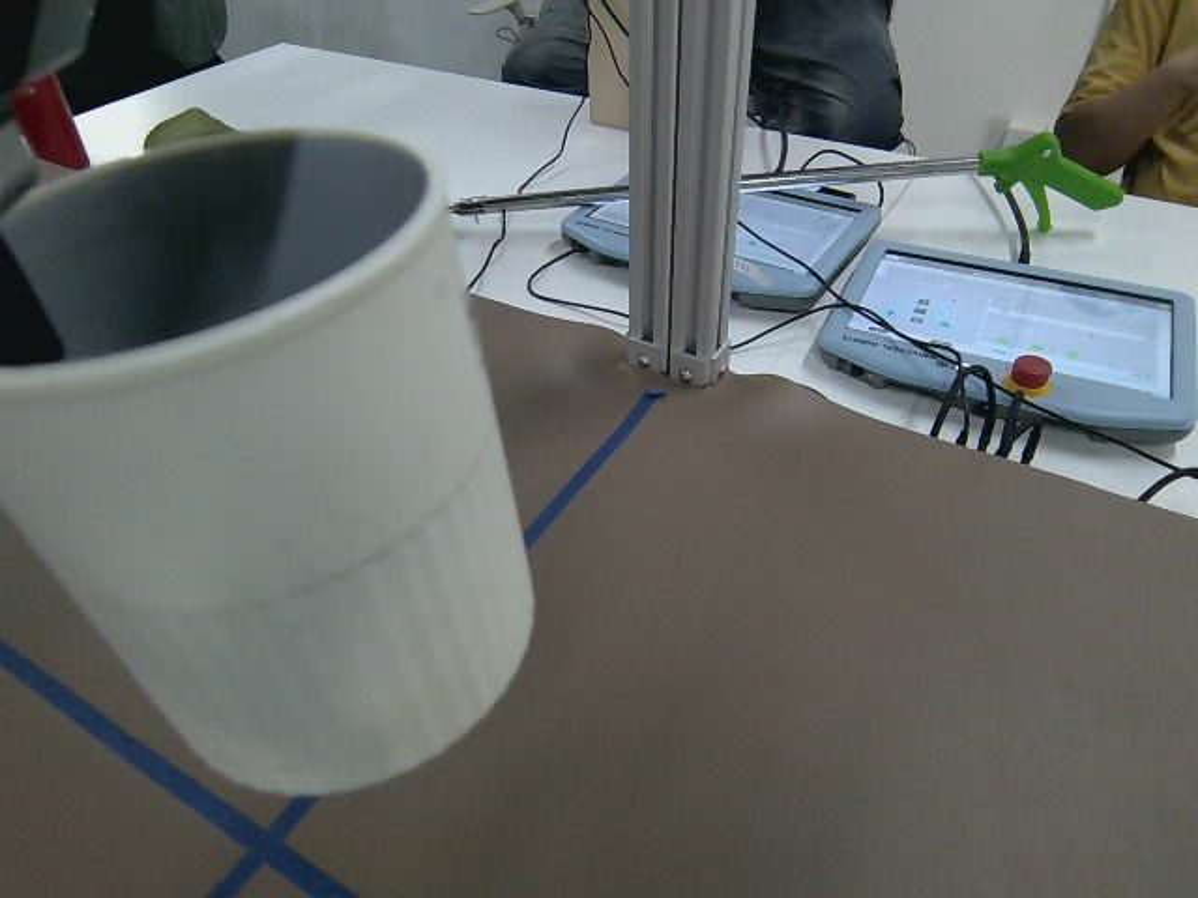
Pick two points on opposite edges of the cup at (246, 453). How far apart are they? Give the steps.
Real span ≈ 12.7 cm
Edges: (177, 147), (323, 793)
Span in pixels = √((323 − 177)² + (793 − 147)²) = 662 px
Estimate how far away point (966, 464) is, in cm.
53.3
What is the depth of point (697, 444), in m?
0.55
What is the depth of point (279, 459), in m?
0.12
